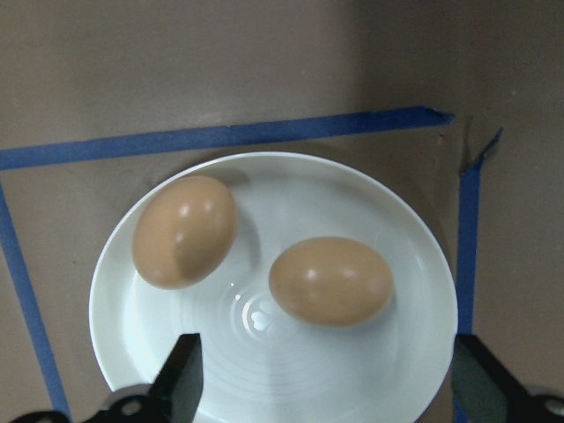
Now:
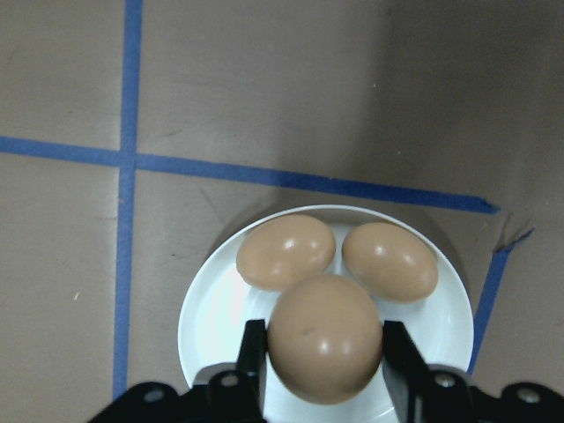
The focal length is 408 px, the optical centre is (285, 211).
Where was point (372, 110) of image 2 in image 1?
[255, 25]
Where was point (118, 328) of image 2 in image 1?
[41, 360]
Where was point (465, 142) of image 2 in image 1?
[386, 37]
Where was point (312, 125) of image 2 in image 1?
[186, 64]
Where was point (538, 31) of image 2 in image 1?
out of view
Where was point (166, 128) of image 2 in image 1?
[14, 111]
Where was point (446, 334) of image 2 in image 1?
[422, 288]
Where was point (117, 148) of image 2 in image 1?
out of view
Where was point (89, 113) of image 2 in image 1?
out of view
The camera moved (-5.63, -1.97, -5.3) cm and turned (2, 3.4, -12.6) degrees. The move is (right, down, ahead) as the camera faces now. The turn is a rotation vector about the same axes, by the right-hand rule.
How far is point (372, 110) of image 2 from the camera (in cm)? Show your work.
In image 1: (255, 25)
Lens distortion: small
Without the rotation = (255, 25) rotated by (-2, -3.4, 12.6) degrees = (271, 37)
Parallax in x = 271 - 372 = -101 px
Pixels from centre = 271 - 285 = -14 px
Depth = (focal length * move right - pixels from centre * move ahead) / parallax = (408 * (-5.63) - (-14) * (-5.3)) / (-101) = (-2297.04 - 74.2) / (-101) = -2371.24 / (-101) = 23.5 cm
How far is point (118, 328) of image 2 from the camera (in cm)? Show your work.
In image 1: (41, 360)
Lens distortion: small
Without the rotation = (41, 360) rotated by (-2, -3.4, 12.6) degrees = (-26, 320)
Parallax in x = -26 - 118 = -144 px
Pixels from centre = -26 - 285 = -311 px
Depth = (focal length * move right - pixels from centre * move ahead) / parallax = (408 * (-5.63) - (-311) * (-5.3)) / (-144) = (-2297.04 - 1648.3) / (-144) = -3945.34 / (-144) = 27.4 cm
